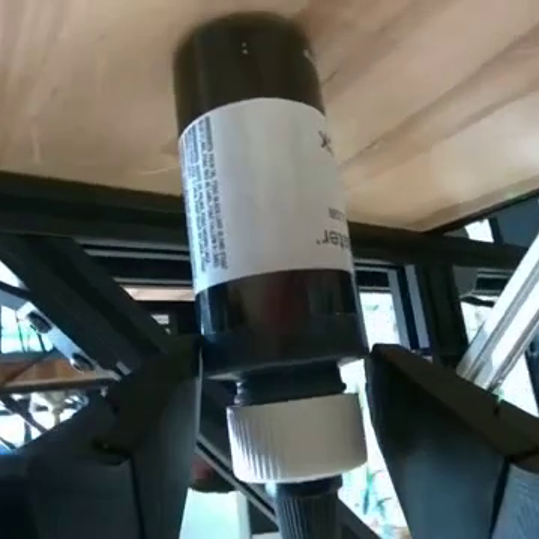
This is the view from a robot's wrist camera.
- the depth at the white cap located at 295,436 (inches)? No need to be exact.
- 4 inches
- How long is the white cap located at 295,436, measured along its longest visible side (inches)? No need to be exact.
- 1 inch
